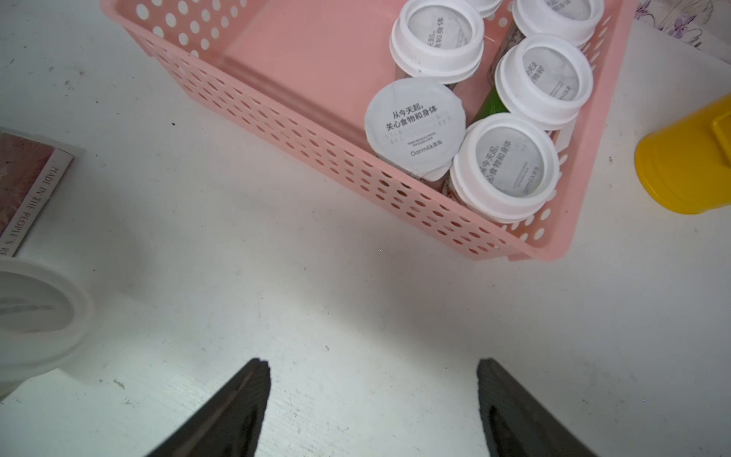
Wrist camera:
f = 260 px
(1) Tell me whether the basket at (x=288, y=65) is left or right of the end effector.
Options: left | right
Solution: left
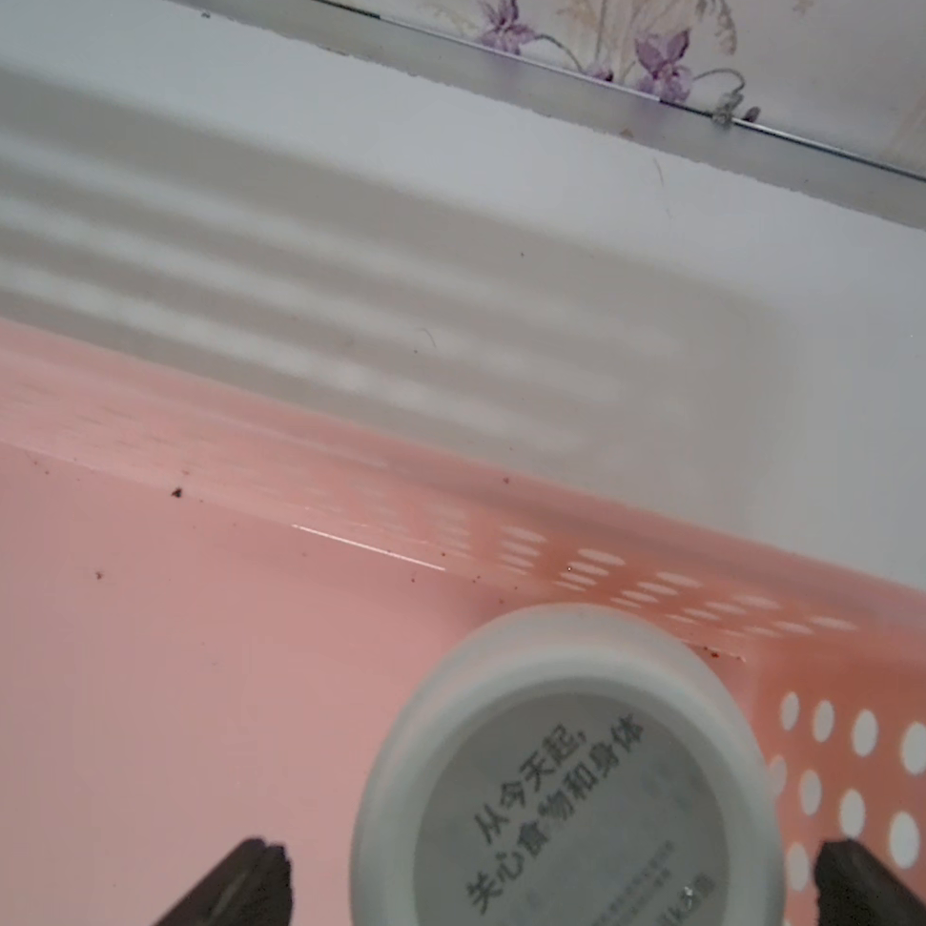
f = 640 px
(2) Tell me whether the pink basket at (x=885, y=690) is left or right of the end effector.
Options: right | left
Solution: right
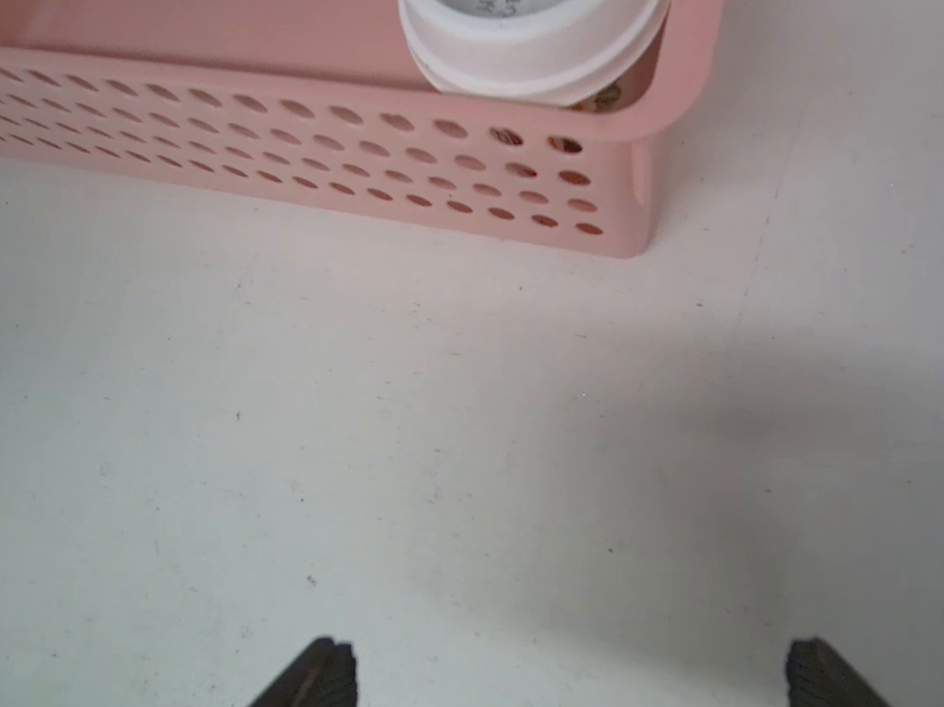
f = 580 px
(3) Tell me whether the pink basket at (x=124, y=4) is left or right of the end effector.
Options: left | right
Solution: left
